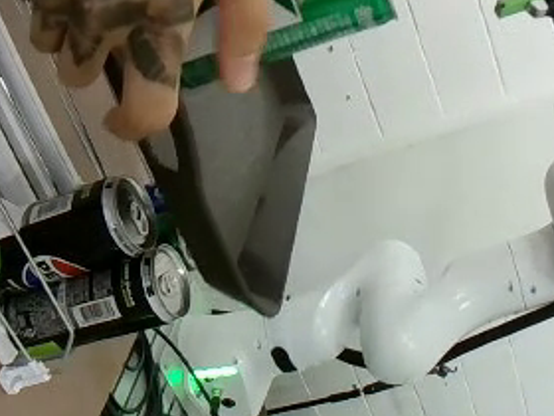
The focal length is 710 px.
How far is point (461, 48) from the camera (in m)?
1.914
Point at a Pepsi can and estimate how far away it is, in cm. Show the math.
Position in the image: (74, 232)
Edge pixels: (48, 200), (75, 277)
Apparent size = √((75 − 48)² + (277 − 200)²) = 82 px
Actual size ≈ 5.4 cm
Distance from the camera = focal length × actual size / apparent size = 710 × 5.4 / 82 = 46.8 cm
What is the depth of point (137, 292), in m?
0.462
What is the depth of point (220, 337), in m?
1.082
